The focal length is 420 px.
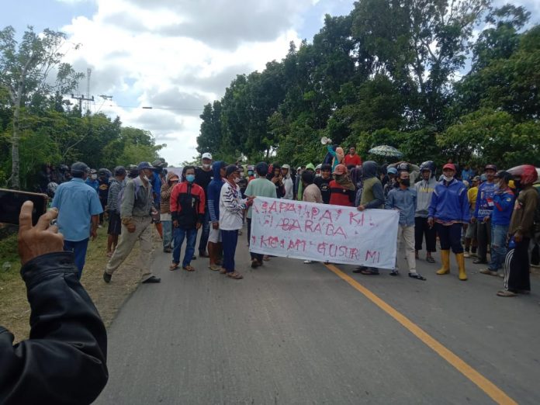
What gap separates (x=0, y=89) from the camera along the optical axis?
1226cm

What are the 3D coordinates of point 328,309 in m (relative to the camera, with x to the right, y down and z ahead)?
(0.77, 1.40, 5.49)

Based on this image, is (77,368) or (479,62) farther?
(479,62)

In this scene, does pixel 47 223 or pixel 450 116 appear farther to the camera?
pixel 450 116

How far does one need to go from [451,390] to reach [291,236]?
187 inches

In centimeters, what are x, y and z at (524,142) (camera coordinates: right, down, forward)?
(634, -150, 1042)

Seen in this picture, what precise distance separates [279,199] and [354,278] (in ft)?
6.74

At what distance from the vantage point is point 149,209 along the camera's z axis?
6883 millimetres

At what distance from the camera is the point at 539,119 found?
12453mm

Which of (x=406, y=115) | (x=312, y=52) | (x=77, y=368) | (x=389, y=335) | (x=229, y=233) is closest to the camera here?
(x=77, y=368)

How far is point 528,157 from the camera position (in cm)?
1075

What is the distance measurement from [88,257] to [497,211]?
8044mm

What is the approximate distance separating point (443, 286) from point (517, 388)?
11.3ft

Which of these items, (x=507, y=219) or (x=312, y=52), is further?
(x=312, y=52)

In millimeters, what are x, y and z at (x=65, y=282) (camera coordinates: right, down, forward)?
(-655, 255, 1340)

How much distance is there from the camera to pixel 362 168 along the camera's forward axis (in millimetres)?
7805

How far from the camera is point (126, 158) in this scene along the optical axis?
45250mm

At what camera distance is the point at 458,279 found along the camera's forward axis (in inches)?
290

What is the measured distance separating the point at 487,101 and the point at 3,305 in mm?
14314

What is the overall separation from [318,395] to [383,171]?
1103 centimetres

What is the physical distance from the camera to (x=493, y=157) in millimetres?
12008

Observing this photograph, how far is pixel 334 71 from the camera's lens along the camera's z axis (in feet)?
87.3

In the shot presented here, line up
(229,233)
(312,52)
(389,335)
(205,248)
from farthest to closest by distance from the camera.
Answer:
1. (312,52)
2. (205,248)
3. (229,233)
4. (389,335)
